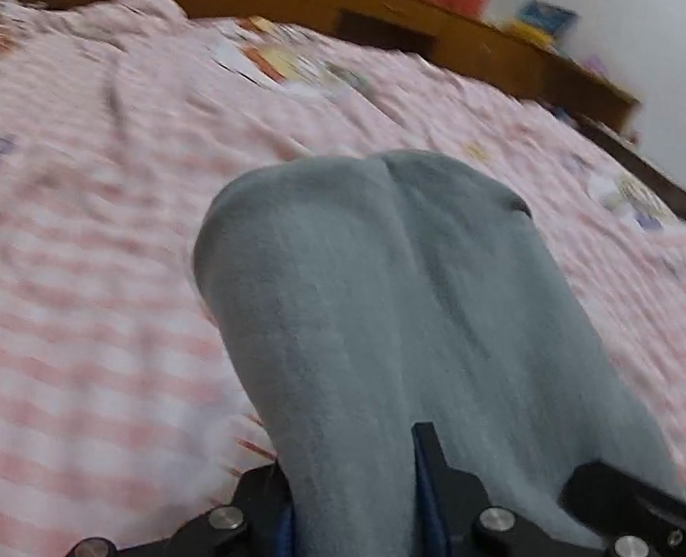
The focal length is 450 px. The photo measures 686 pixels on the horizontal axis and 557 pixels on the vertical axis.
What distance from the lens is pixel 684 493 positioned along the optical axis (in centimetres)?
11.2

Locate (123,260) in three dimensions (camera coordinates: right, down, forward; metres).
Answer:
(-0.171, -0.016, 0.319)

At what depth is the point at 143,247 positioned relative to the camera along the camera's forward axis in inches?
13.30

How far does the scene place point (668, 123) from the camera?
171.3 centimetres

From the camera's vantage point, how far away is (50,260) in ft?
0.97

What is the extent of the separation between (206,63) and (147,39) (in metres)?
0.21

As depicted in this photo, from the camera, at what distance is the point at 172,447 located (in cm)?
20.5

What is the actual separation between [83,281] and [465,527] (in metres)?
0.31

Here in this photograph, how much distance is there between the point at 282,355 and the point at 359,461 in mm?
27

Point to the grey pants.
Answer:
[395,330]

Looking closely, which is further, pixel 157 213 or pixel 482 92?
pixel 482 92

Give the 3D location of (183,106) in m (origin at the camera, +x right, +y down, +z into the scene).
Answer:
(-0.198, -0.216, 0.504)

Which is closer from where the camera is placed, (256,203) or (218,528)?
(218,528)

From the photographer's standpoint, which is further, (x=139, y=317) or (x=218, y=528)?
(x=139, y=317)

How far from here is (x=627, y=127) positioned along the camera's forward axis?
193.8 cm

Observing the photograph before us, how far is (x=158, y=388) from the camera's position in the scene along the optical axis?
0.765 feet

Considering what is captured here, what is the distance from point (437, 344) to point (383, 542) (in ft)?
0.19

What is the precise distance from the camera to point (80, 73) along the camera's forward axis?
1.803ft
